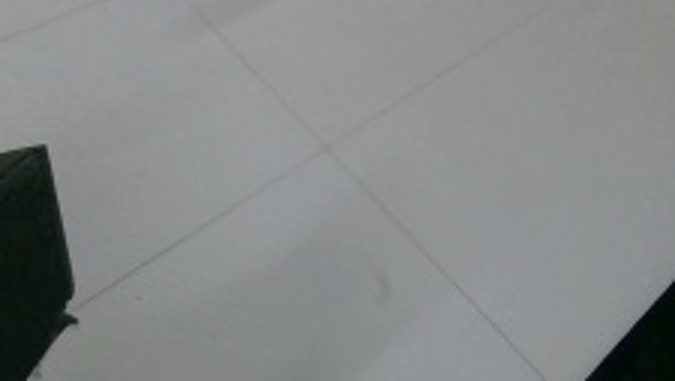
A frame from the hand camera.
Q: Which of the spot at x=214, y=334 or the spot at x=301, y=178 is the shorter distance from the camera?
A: the spot at x=214, y=334
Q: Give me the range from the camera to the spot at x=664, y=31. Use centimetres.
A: roughly 28.9 centimeters
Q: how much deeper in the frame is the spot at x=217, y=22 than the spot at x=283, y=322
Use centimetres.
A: roughly 5.4 centimeters
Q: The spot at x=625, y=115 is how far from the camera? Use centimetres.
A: roughly 25.7 centimeters
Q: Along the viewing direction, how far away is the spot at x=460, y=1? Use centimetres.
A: roughly 27.0 centimeters
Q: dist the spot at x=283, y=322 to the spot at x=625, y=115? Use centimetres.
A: roughly 16.2 centimeters
